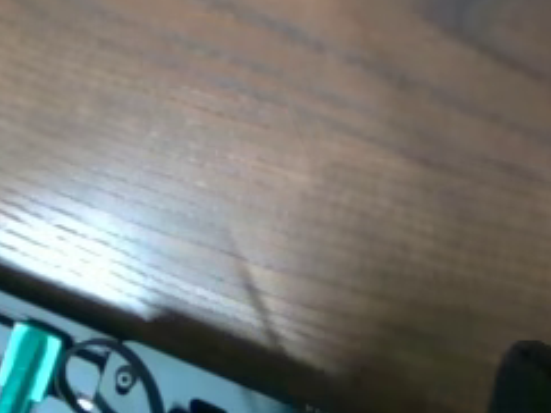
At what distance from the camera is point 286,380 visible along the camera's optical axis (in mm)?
326

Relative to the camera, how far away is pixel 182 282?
0.324 metres

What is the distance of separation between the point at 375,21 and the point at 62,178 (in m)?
0.152

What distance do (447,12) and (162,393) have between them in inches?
7.70

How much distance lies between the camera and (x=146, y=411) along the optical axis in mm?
303

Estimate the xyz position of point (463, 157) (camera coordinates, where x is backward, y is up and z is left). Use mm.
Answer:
(-320, 21, -75)

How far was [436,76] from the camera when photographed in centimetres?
31.8

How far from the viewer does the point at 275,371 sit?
0.326 m

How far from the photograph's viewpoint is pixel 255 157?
321mm

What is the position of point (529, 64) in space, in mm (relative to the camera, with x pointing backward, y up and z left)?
(-317, 58, -101)

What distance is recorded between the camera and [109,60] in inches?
12.56

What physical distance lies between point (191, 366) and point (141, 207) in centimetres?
7.1

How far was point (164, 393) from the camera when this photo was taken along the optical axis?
0.303m

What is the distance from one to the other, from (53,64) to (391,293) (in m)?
0.177

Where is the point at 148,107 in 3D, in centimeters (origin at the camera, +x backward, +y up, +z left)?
(-32.0, 4.4, 5.6)

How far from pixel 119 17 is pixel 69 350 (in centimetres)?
14.7

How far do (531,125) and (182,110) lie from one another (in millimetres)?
142

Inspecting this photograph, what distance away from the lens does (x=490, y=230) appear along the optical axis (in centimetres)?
32.1
